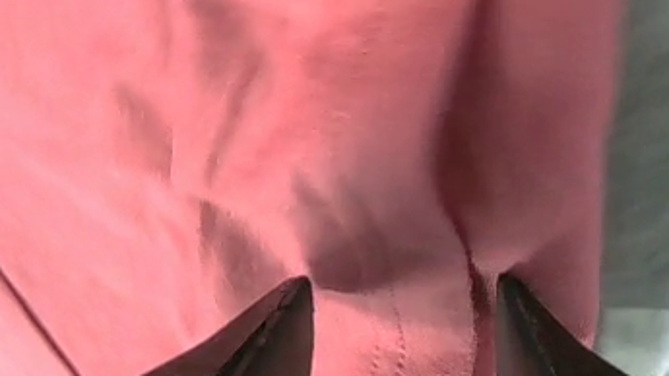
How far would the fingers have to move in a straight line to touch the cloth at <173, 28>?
6.4 centimeters
